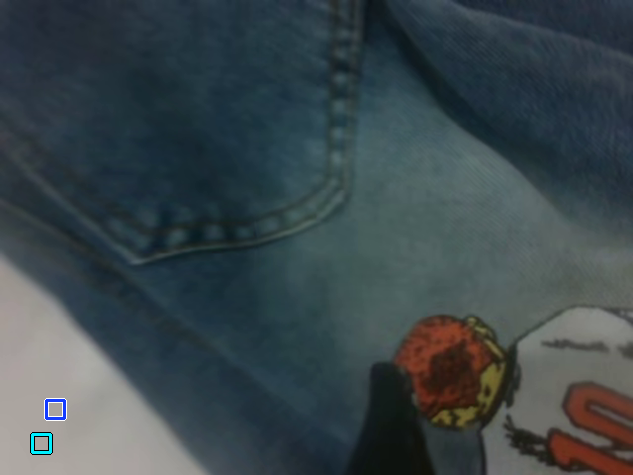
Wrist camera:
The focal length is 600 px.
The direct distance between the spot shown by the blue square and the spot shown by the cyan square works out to 1 centimeter.
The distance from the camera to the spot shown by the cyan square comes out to 18 centimeters.
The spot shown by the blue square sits 18 centimeters from the camera.
